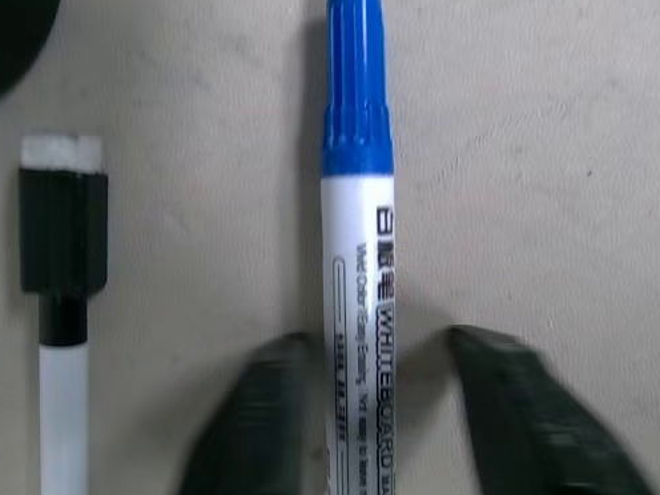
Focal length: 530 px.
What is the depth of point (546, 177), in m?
0.10
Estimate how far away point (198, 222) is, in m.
0.10
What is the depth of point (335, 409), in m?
0.10
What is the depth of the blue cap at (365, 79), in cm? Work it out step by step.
Actual size: about 1.0 cm
Endpoints: (329, 79), (385, 79)
Apparent size = 385 - 329 = 56 px
Depth = focal length * actual size / apparent size = 530 * 1.0 / 56 = 9.5 cm
